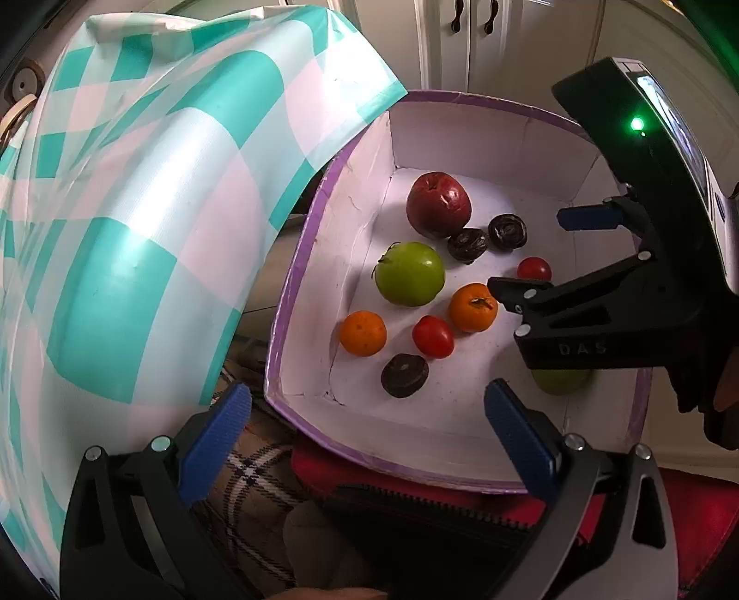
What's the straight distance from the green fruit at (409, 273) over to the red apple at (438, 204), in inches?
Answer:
2.9 in
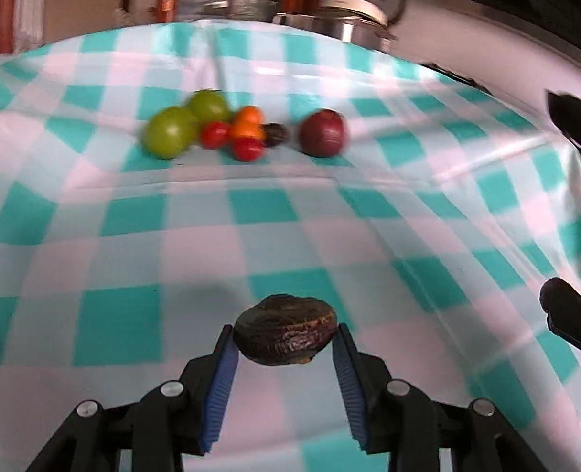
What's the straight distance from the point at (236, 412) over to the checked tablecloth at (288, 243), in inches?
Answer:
5.3 in
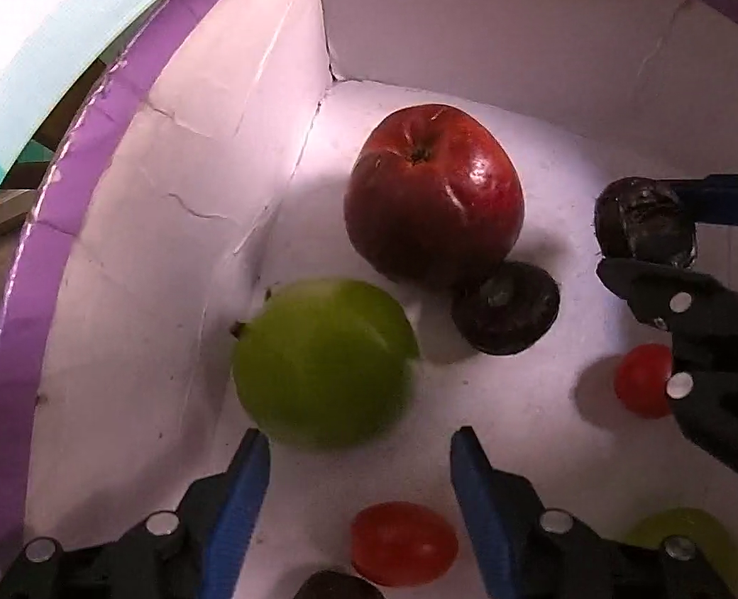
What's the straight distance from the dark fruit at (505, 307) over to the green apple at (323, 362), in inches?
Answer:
2.9 in
